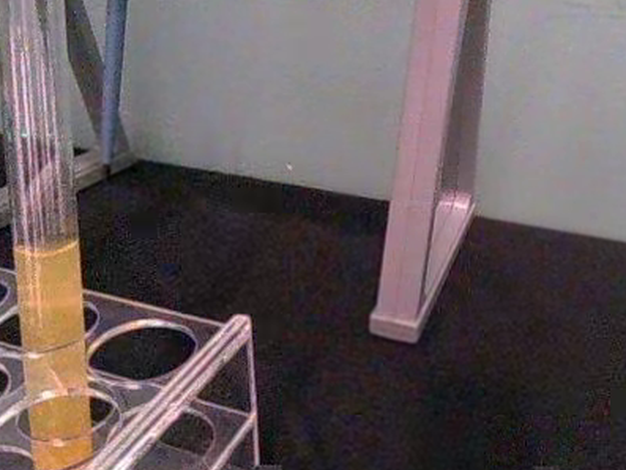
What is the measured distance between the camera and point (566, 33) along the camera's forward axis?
1.271ft

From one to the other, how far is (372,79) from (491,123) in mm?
89

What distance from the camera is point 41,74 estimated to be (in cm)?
17.6

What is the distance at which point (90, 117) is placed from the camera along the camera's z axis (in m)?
0.52

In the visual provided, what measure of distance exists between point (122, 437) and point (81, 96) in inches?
18.10

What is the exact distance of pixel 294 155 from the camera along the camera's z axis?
49.7cm

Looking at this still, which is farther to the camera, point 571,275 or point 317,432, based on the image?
point 571,275

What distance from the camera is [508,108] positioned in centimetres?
41.8

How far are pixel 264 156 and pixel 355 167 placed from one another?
0.08m

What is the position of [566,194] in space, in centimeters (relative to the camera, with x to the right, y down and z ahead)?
(17.9, -2.9, 42.5)

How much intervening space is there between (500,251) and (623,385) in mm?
139

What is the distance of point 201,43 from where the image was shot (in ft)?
1.60

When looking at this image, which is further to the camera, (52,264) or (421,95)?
(421,95)

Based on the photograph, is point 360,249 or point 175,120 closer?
point 360,249

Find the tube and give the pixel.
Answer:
(44, 227)

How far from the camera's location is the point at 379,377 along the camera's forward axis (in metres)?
0.28

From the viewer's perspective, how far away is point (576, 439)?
0.24 m

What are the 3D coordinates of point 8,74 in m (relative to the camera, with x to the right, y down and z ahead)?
(-0.079, -0.041, 0.175)
